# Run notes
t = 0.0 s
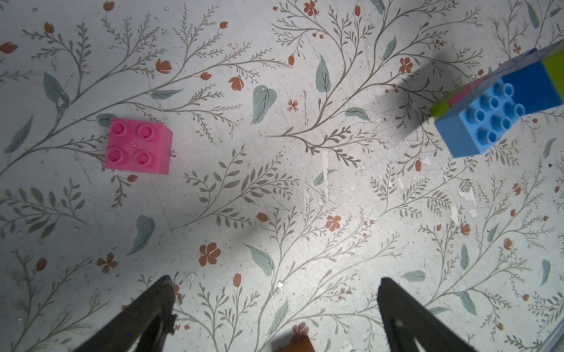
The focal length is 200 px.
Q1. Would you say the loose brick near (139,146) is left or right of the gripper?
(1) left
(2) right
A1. 1

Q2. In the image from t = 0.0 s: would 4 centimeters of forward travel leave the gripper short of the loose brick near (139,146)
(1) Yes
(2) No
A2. 1

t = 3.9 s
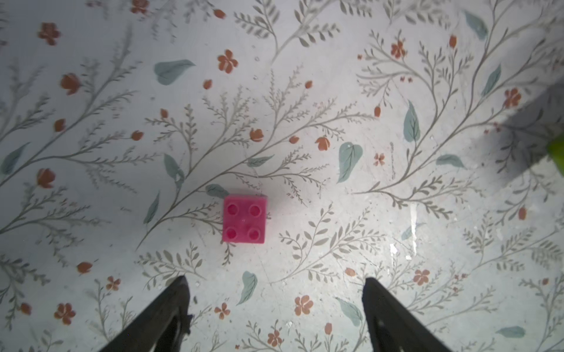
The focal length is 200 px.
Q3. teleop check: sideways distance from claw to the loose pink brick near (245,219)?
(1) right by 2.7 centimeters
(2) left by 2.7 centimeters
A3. 2

